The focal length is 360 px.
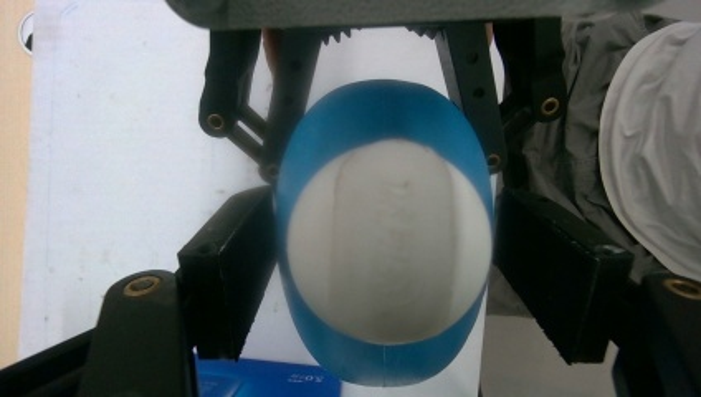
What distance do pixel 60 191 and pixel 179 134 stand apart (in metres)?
0.145

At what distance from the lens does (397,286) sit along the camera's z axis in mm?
65

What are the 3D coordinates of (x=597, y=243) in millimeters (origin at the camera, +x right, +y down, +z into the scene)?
(48, 9, 70)

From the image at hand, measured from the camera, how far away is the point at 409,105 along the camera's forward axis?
0.239ft

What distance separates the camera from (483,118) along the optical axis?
0.105m

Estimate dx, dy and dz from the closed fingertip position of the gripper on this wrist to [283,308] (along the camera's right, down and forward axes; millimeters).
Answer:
(-81, 109, 268)

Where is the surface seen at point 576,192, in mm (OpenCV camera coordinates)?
(299, -8, 473)

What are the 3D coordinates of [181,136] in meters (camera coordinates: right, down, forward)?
(-0.181, -0.067, 0.382)

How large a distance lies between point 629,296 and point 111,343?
0.293 feet

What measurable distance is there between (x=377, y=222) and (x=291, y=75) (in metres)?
0.056

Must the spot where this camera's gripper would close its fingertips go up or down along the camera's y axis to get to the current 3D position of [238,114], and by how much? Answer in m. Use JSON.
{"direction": "up", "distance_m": 0.032}

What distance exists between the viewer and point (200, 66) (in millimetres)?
380

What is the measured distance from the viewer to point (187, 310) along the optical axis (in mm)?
70

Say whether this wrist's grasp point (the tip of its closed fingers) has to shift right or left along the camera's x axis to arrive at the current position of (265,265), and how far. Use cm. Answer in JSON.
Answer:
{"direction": "left", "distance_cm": 3.2}

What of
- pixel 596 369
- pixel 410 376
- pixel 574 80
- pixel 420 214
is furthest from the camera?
pixel 596 369

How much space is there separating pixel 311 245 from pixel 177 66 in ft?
1.248

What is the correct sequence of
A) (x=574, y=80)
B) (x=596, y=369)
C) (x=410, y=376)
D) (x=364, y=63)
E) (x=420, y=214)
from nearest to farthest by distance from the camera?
(x=420, y=214) → (x=410, y=376) → (x=364, y=63) → (x=574, y=80) → (x=596, y=369)

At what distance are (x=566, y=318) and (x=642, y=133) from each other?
47.6cm

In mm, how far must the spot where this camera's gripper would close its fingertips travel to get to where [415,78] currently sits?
299

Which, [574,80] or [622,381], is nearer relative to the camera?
[622,381]

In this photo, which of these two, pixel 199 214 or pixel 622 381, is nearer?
pixel 622 381

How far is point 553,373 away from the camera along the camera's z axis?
3.415 feet

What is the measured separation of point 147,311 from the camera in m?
0.061

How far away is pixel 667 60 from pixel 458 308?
0.547m

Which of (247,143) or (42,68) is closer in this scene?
(247,143)

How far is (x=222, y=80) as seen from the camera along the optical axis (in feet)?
0.322

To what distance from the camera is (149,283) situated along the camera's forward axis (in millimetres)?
69
